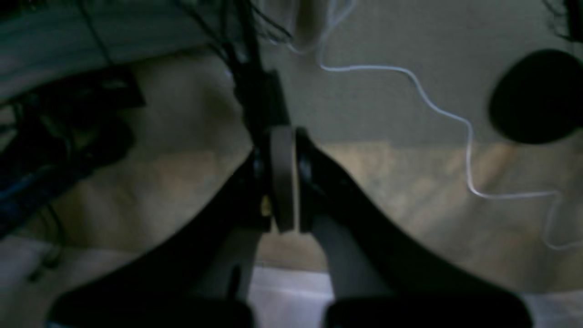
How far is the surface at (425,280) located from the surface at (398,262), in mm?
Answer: 6 mm.
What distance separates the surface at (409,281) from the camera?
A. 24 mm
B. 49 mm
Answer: B
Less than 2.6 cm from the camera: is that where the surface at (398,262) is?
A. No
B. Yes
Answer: A
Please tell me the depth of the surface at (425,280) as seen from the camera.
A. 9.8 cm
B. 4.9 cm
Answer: B
